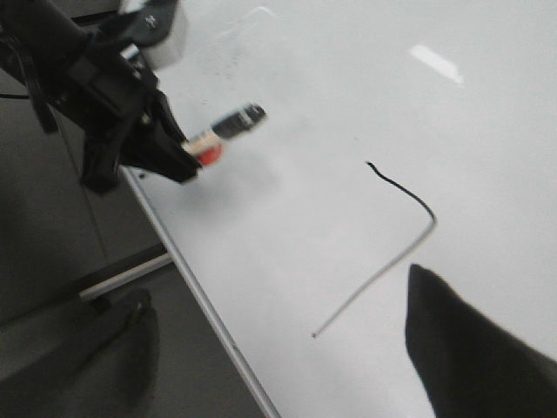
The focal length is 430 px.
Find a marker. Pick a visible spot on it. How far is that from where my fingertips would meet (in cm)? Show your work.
Where the fingertips would meet: pixel (286, 316), depth ≈ 11.7 cm
Marker: pixel (205, 147), depth ≈ 38.5 cm
Ahead = object depth − fingertip depth = 38.5 − 11.7 = 26.8 cm
Right of the fingertips ≈ -6.6 cm
Down from the fingertips ≈ -7.8 cm
Total distance = √(ahead² + right² + down²) = √(26.8² + (-6.6)² + (-7.8)²) = 28.7 cm
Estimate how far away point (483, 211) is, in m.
0.322
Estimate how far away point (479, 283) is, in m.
0.318
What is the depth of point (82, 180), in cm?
31.6
